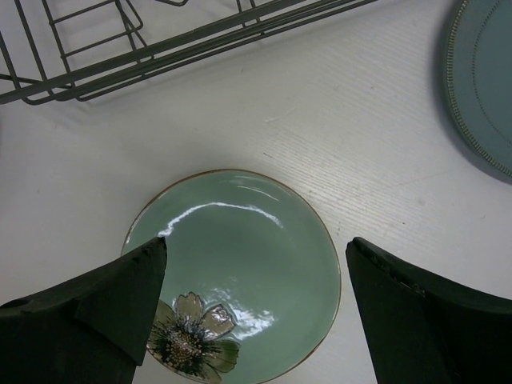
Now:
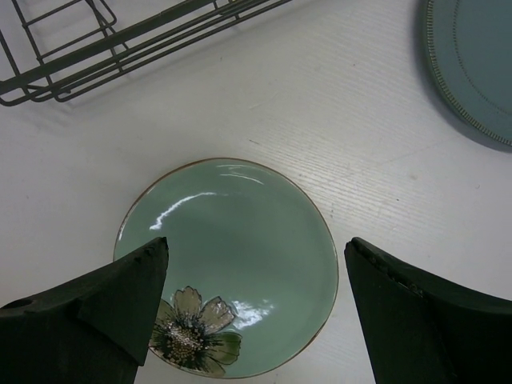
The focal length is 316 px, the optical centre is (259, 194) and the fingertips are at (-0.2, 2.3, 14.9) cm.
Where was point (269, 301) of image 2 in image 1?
[270, 312]
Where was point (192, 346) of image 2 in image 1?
[190, 351]
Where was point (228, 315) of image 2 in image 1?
[228, 323]
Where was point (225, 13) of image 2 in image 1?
[252, 30]
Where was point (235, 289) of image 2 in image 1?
[238, 297]
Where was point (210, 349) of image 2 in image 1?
[208, 355]
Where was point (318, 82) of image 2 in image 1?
[335, 102]
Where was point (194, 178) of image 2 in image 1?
[206, 187]
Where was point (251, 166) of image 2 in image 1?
[263, 180]
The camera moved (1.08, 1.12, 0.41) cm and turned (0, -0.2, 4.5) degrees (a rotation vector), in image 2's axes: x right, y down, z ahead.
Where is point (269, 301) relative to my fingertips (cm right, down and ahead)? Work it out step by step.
Match in image 1: (270, 312)
Lens distortion: small
Corrected for the turn = (270, 312) rotated by (0, 0.2, -4.5) degrees = (280, 311)
Disparity in x = 280 - 269 = 11 px
Pixels from centre = 280 - 259 = 21 px
Depth = (focal length * move right - pixels from centre * move ahead) / disparity = (316 * 1.08 - 21 * 0.41) / 11 = (341.28 - 8.61) / 11 = 332.67 / 11 = 30.2 cm
Right of the camera = (x - centre x) * depth / focal length = (269 - 259) * 30.2 / 316 = 1.0 cm
Down from the camera = (y - centre y) * depth / focal length = (301 - 194) * 30.2 / 316 = 10.2 cm
Offset = (right, down, depth) - fingertips = (1.0, 10.2, 30.2) - (-0.2, 2.3, 14.9) = (1.2, 7.9, 15.3) cm
Between the fingers? no
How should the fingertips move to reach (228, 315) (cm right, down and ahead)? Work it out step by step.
Match in image 1: (228, 323)
Lens distortion: small, but there's too little parallax to triangulate reliably
Depth: about 28.9 cm
Right of the camera = (x - centre x) * depth / focal length = (228 - 259) * 28.9 / 316 = -2.8 cm
Down from the camera = (y - centre y) * depth / focal length = (315 - 194) * 28.9 / 316 = 11.1 cm
Offset = (right, down, depth) - fingertips = (-2.8, 11.1, 28.9) - (-0.2, 2.3, 14.9) = (-2.6, 8.8, 14.0) cm
Between the fingers? no
